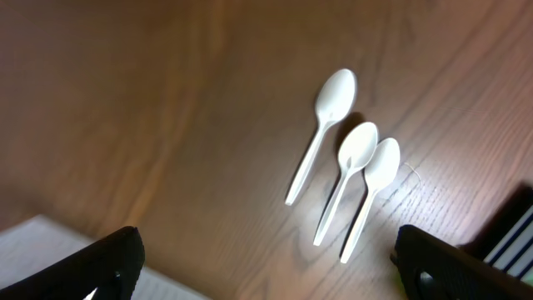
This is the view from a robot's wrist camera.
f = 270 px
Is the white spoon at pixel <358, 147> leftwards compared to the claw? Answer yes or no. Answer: No.
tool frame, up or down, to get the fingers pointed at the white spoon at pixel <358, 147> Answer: You'd move down.
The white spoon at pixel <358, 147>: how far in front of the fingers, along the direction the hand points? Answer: 208 millimeters from the fingertips.
